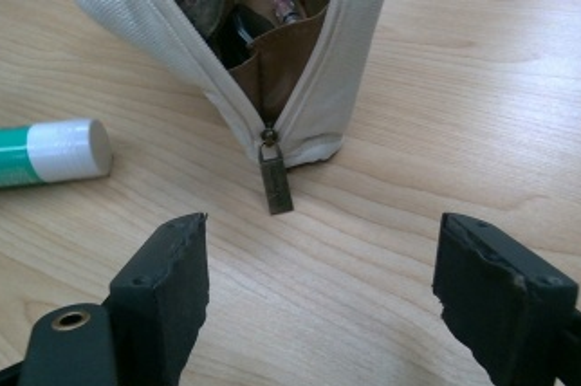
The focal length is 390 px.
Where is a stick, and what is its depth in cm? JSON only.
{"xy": [8, 156], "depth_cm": 16.4}
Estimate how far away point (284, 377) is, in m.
0.12
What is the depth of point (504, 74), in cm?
19.5
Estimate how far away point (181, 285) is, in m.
0.08
